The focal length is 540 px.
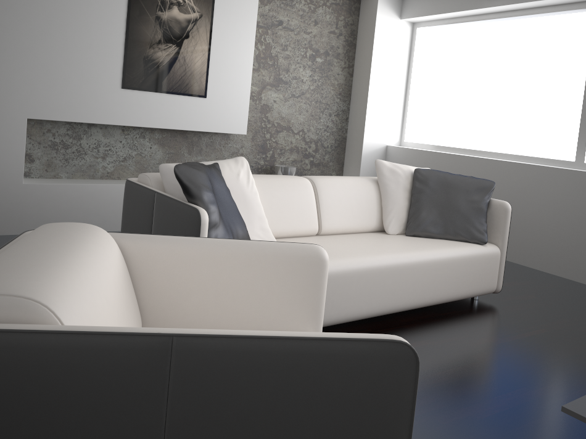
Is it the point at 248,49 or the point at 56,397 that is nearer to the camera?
the point at 56,397

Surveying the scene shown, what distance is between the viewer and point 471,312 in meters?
3.35

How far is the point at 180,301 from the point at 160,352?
717 mm

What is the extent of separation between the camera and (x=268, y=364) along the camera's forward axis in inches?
39.6

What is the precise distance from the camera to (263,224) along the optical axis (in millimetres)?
2953

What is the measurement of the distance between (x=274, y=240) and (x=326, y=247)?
0.29 metres

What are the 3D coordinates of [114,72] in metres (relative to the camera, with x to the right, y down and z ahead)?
(-1.42, -1.17, 4.22)

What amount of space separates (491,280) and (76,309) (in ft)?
9.71

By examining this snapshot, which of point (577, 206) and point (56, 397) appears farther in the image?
point (577, 206)

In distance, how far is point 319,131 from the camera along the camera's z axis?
5.81m

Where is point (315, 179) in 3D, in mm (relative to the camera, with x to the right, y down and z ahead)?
(141, -254, 3396)

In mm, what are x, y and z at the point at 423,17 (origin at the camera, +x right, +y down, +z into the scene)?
(1384, -2132, 5551)

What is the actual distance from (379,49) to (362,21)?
0.39 m

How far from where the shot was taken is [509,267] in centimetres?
462

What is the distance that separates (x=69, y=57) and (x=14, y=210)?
1.21m

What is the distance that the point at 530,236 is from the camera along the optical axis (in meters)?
4.66

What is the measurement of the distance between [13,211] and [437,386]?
3244 mm

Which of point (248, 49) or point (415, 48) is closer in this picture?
point (248, 49)

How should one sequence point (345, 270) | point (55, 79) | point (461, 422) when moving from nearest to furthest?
point (461, 422) → point (345, 270) → point (55, 79)

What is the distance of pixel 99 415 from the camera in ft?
3.18

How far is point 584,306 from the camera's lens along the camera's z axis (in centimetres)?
372

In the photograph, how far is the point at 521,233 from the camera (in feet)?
15.5

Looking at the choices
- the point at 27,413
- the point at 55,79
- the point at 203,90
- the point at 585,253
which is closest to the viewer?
the point at 27,413
